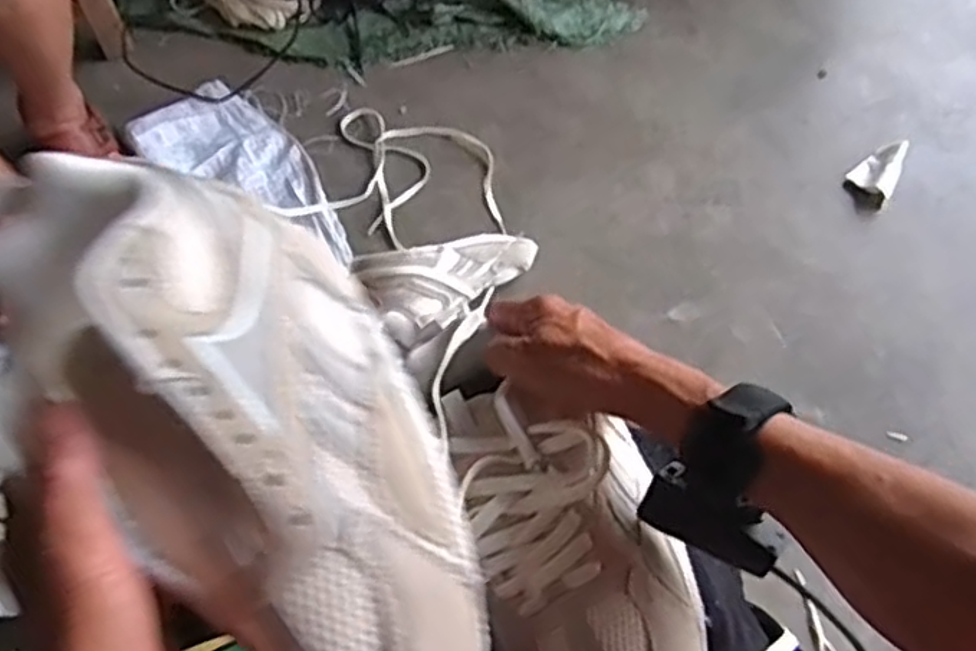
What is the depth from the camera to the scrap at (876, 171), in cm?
132.4
